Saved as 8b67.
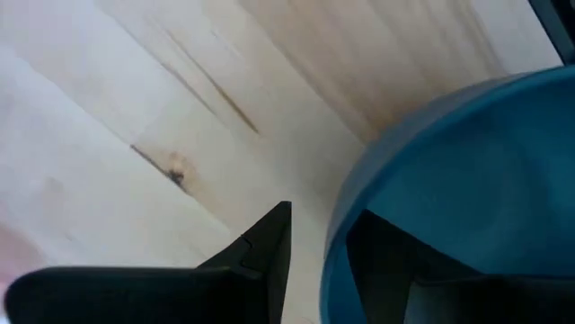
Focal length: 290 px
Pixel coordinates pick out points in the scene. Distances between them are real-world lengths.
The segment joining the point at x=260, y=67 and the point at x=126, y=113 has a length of 7.4 centimeters.
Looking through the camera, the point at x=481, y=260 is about 16.3 centimeters away.
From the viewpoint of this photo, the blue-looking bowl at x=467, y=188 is 15.6 centimeters away.
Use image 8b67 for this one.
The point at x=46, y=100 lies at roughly 14.6 centimeters from the camera.
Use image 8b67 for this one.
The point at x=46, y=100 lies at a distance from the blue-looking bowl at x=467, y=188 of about 22.4 centimeters.
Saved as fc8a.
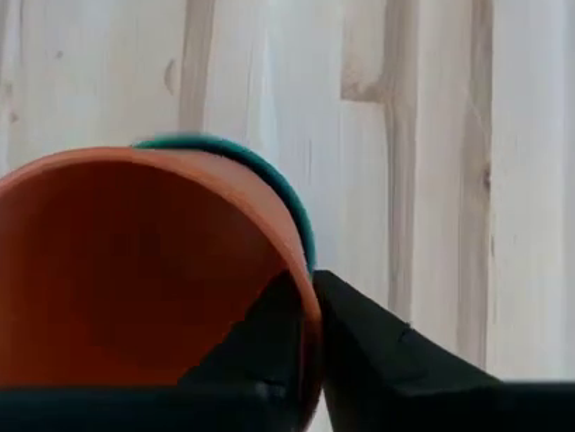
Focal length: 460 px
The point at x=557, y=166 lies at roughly 27.0 centimeters from the camera.
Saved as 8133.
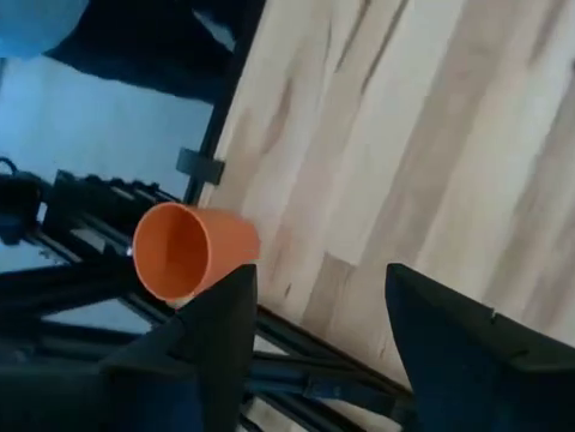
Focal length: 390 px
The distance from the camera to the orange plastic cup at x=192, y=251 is 39.5 centimeters.
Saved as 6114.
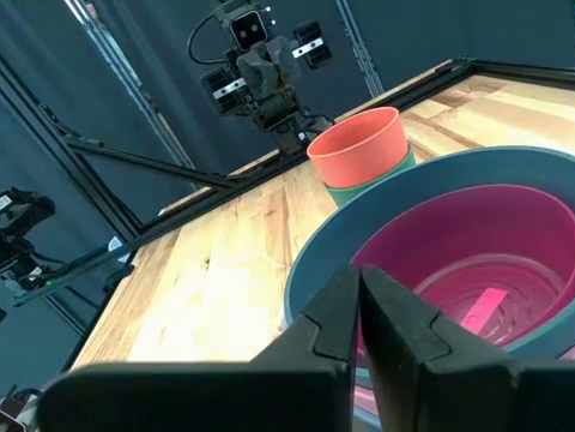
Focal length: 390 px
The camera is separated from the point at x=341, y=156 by 28.2 centimeters.
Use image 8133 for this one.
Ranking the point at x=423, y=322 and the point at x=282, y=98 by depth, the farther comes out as the point at x=282, y=98.
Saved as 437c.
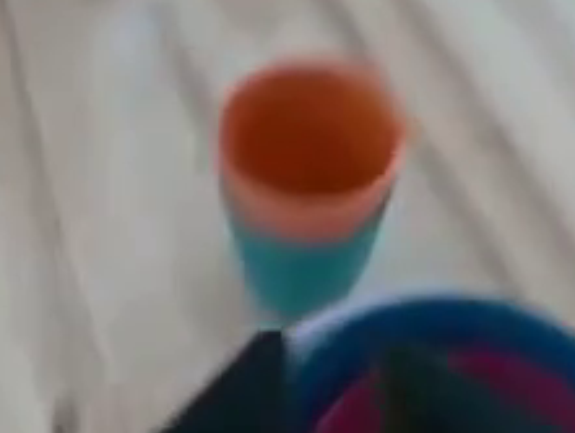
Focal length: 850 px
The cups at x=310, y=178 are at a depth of 42.5 centimeters.
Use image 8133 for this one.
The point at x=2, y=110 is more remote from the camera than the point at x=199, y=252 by 105.4 centimeters.
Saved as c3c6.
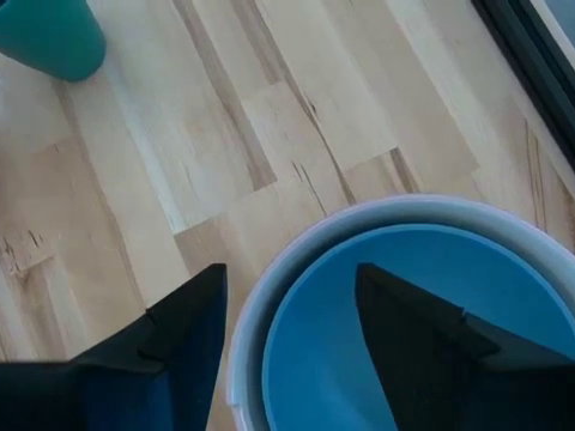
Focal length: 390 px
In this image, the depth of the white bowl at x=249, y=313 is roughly 19.5 centimeters.
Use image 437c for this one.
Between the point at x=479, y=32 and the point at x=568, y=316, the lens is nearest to the point at x=568, y=316.
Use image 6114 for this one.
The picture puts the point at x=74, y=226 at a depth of 143.7 centimeters.
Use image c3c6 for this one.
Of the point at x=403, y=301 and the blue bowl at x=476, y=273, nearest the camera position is the point at x=403, y=301.
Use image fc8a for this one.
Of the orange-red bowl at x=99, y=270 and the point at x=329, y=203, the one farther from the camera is the point at x=329, y=203.
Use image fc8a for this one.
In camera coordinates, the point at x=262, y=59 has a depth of 25.1 centimeters.
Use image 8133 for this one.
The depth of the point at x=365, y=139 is 35.2 centimeters.
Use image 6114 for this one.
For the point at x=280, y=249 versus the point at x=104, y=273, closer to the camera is the point at x=280, y=249.
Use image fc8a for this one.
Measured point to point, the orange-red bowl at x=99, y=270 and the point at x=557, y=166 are 25.7 centimeters apart.
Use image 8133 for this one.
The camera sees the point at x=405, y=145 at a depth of 33.7 centimeters.
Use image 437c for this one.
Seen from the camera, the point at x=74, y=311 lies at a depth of 46.0 centimeters.
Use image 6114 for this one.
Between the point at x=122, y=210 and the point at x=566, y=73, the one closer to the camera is the point at x=566, y=73.
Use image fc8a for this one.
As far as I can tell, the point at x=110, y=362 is 12.5 centimeters from the camera.
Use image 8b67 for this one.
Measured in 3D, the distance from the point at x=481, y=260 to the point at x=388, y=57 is 12.4 centimeters.
